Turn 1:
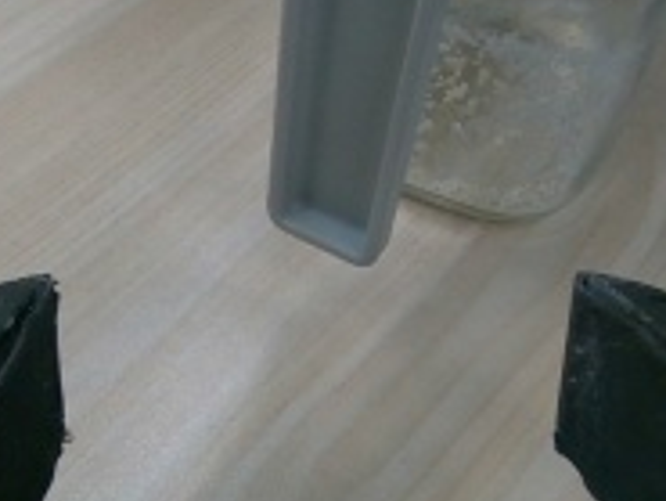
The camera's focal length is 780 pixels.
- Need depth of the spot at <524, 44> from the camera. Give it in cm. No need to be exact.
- about 14 centimetres
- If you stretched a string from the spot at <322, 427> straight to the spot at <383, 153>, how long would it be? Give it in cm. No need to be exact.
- about 5 centimetres
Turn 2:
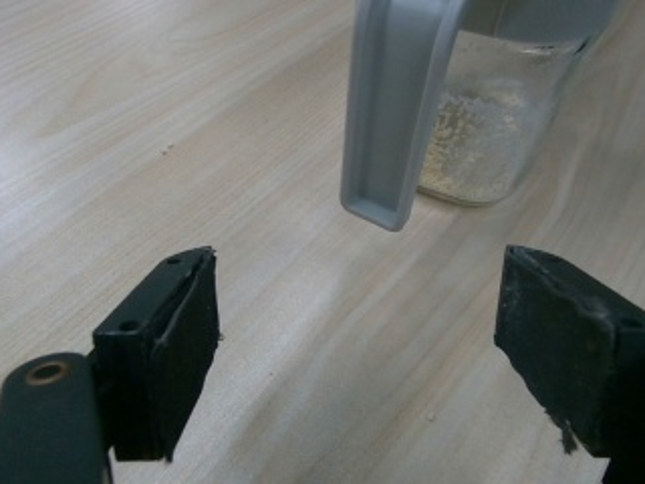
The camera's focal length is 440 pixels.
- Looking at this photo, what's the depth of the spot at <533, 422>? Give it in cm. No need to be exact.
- about 12 centimetres
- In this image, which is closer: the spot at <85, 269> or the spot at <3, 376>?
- the spot at <3, 376>
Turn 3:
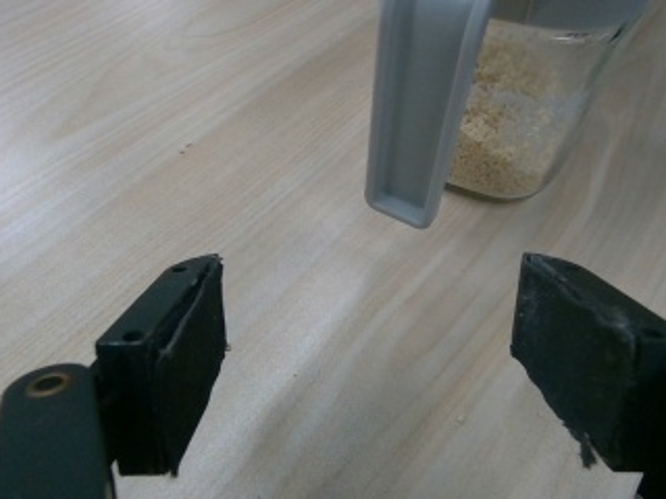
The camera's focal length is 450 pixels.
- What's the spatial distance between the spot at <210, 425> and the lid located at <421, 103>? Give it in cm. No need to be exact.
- about 10 centimetres
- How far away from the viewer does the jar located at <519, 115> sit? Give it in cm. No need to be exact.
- about 14 centimetres
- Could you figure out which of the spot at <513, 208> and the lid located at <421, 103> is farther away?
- the spot at <513, 208>
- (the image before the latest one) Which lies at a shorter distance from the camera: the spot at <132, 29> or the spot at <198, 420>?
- the spot at <198, 420>
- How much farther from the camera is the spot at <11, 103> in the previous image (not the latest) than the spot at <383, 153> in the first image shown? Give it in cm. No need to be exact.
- 9 centimetres
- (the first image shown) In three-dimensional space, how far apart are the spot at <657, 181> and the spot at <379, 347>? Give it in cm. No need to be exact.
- about 8 centimetres
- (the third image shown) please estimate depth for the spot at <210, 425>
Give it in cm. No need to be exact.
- about 13 centimetres
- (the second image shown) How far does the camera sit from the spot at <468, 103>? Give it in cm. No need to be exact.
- about 13 centimetres
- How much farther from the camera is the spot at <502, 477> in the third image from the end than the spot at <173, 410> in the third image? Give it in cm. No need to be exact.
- 7 centimetres
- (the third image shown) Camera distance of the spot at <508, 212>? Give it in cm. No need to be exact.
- about 17 centimetres
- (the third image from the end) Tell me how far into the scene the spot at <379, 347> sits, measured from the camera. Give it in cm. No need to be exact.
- about 16 centimetres
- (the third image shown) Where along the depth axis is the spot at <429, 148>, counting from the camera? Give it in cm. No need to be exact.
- about 12 centimetres
